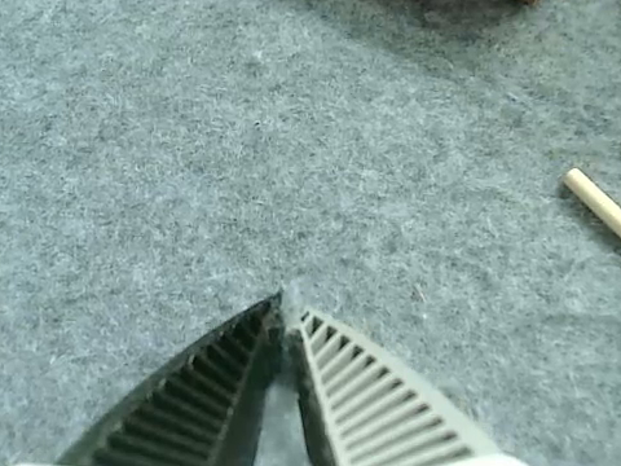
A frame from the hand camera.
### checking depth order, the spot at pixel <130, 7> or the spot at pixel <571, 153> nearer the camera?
spot at pixel <571, 153>

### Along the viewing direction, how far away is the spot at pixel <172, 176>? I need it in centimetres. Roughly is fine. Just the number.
19

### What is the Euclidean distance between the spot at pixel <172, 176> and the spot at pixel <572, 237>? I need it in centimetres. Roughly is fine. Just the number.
13

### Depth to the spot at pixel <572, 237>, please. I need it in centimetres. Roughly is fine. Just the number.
17

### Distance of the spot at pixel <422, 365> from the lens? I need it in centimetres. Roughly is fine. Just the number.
16

